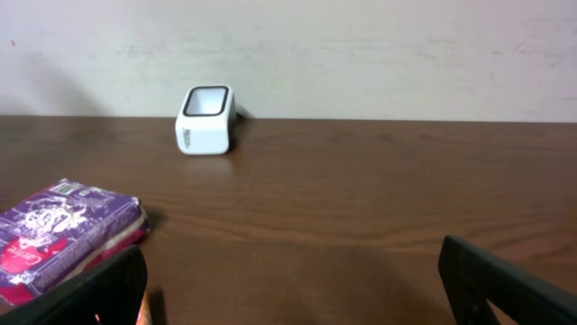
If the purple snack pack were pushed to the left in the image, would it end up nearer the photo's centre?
No

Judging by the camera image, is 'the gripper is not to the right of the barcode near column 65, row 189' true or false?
False

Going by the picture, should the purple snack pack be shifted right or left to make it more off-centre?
Left

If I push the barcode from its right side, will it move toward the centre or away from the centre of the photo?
Away from the centre

